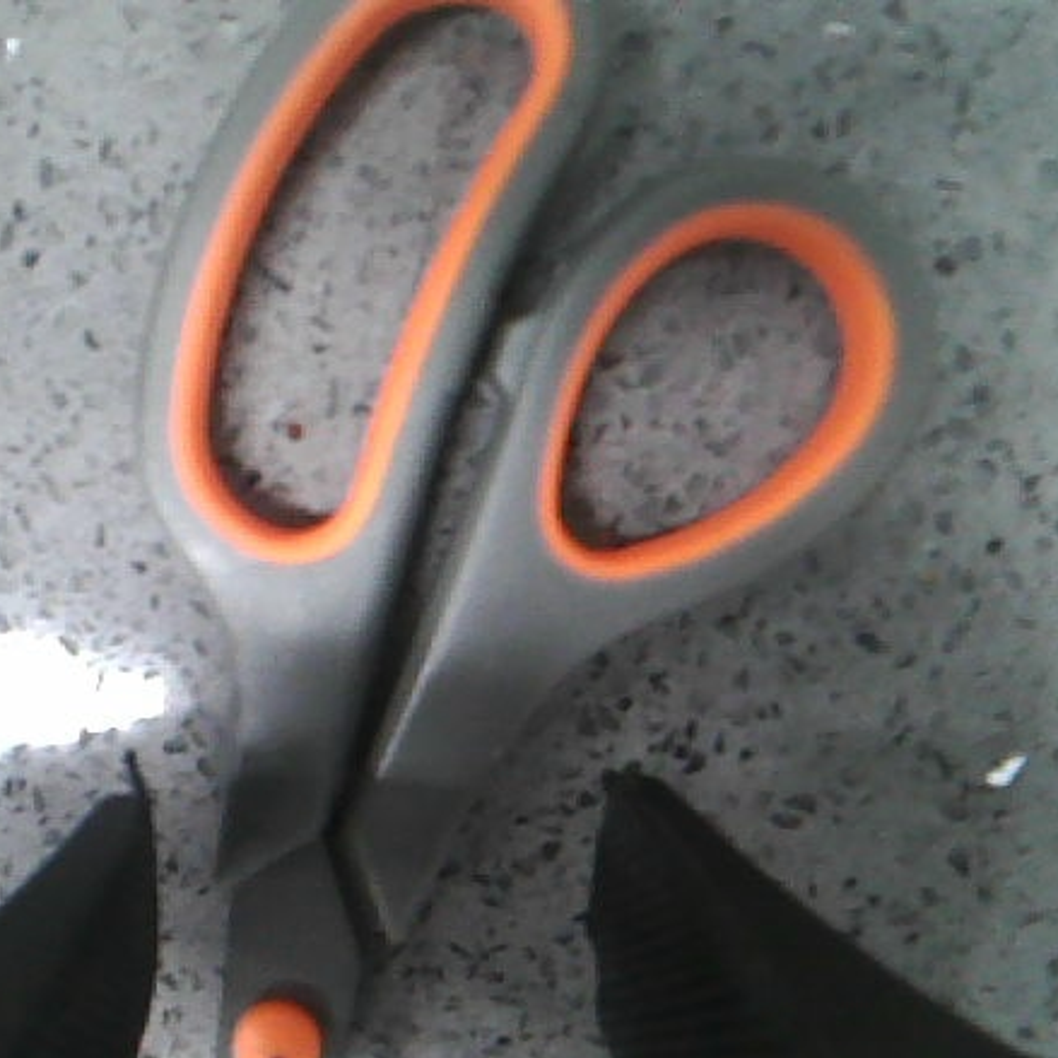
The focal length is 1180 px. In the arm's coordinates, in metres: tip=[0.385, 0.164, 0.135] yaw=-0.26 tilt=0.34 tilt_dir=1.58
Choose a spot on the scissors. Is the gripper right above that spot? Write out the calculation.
Scissors: at (398, 461)
Where the gripper would land: (398, 838)
Error right in the picture ≈ 0.002 m
Error up in the picture ≈ 0.041 m
Picture right, in the arm's axes = (cos(yaw), sin(yaw)) = (cos(-0.26), sin(-0.26)) = (0.966, -0.257)
Picture up, in the arm's axes = (-sin(yaw), cos(yaw)) = (0.257, 0.966)
Move = error right × picture right + error up × picture up = 0.002 × (0.966, -0.257) + 0.041 × (0.257, 0.966) = (0.012, 0.039) m
Target = tip + move = (0.385, 0.164) + (0.012, 0.039) = (0.397, 0.203) m
Distance to move = √(0.012² + 0.039²) = 0.041 m
Lined up (within 0.02 m)? 0.041 ≥ 0.02, so no
